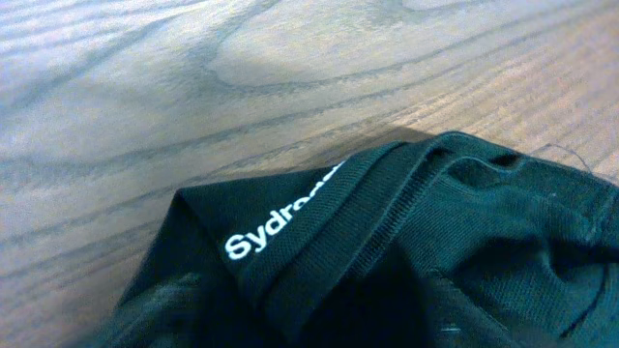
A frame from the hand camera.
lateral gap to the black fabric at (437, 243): right 0.043 m
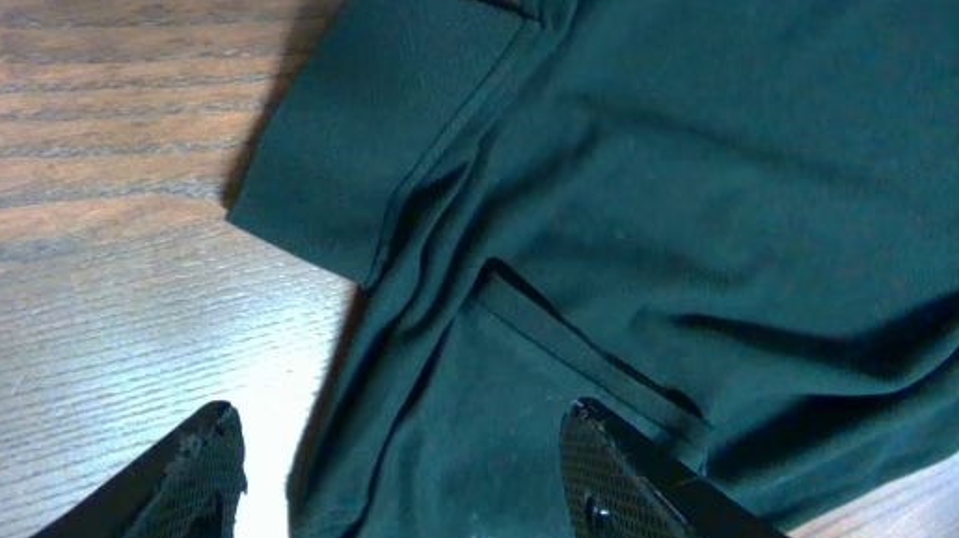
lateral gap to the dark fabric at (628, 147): right 0.107 m
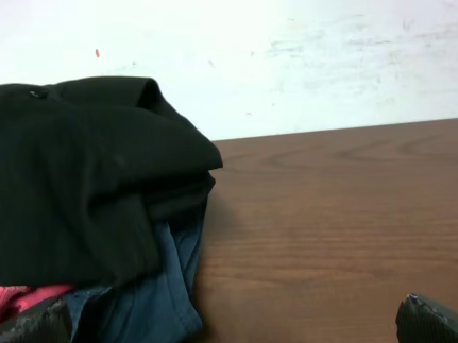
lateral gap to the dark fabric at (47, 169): left 0.111 m
